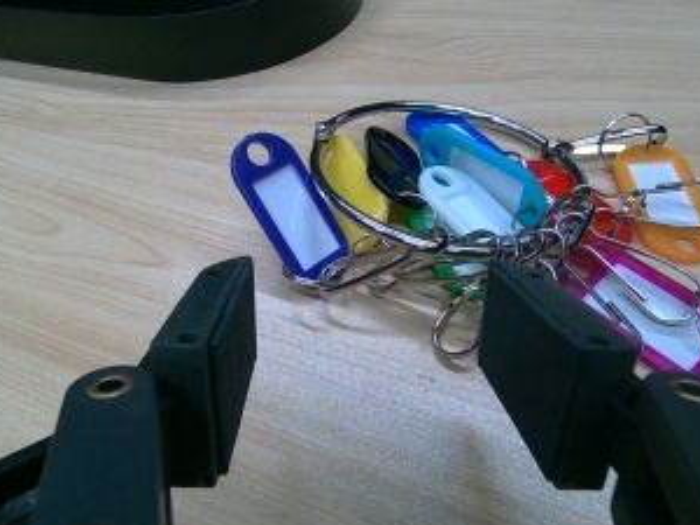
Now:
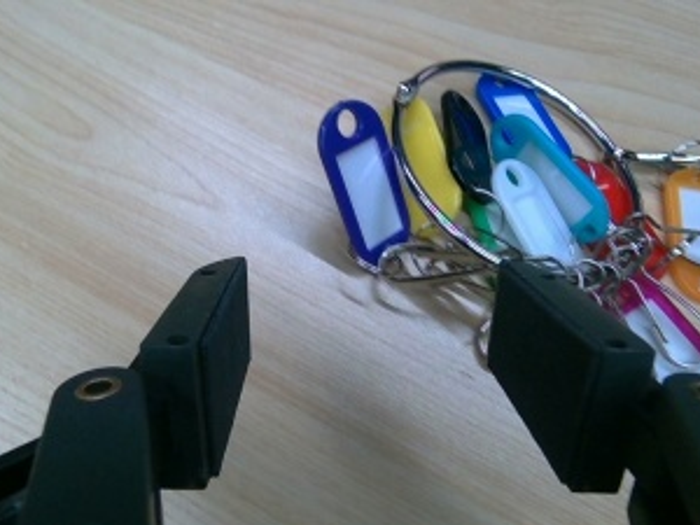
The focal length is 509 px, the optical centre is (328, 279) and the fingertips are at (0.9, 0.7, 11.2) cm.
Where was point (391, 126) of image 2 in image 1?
[309, 157]
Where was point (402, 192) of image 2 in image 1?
[331, 213]
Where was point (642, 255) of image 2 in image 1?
[588, 218]
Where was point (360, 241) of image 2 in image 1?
[294, 261]
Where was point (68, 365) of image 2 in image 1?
[15, 427]
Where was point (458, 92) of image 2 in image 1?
[383, 128]
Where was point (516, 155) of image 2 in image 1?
[445, 163]
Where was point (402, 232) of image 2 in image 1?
[340, 250]
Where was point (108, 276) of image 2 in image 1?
[60, 341]
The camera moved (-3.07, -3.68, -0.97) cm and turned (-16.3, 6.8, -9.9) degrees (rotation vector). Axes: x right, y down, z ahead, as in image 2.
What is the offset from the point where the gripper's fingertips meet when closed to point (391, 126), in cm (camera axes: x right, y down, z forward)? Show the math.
Same point in image 1: (309, 157)
Lens distortion: small
Corrected for the turn = (309, 157) rotated by (16.3, -6.8, 9.9) degrees = (280, -21)
Disparity in y = -21 - 126 = -147 px
Pixels from centre = -21 - 279 = -300 px
Depth = (focal length * move down - pixels from centre * move ahead) / disparity = (509 * (-3.68) - (-300) * (-0.97)) / (-147) = (-1873.12 - 291) / (-147) = -2164.12 / (-147) = 14.7 cm
Right of the camera = (x - centre x) * depth / focal length = (391 - 328) * 14.7 / 509 = 1.8 cm
Down from the camera = (y - centre y) * depth / focal length = (126 - 279) * 14.7 / 509 = -4.4 cm
Offset = (right, down, depth) - fingertips = (1.8, -4.4, 14.7) - (0.9, 0.7, 11.2) = (0.9, -5.1, 3.5) cm
Would closing now pinch that exact spot? no
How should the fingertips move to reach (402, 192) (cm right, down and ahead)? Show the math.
Same point in image 1: (331, 213)
Lens distortion: small
Corrected for the turn = (331, 213) rotated by (16.3, -6.8, 9.9) degrees = (294, 52)
Disparity in y = 52 - 192 = -140 px
Pixels from centre = 52 - 279 = -227 px
Depth = (focal length * move down - pixels from centre * move ahead) / disparity = (509 * (-3.68) - (-227) * (-0.97)) / (-140) = (-1873.12 - 220.19) / (-140) = -2093.31 / (-140) = 15.0 cm
Right of the camera = (x - centre x) * depth / focal length = (402 - 328) * 15.0 / 509 = 2.2 cm
Down from the camera = (y - centre y) * depth / focal length = (192 - 279) * 15.0 / 509 = -2.6 cm
Offset = (right, down, depth) - fingertips = (2.2, -2.6, 15.0) - (0.9, 0.7, 11.2) = (1.3, -3.3, 3.8) cm
Would closing now pinch that exact spot? no
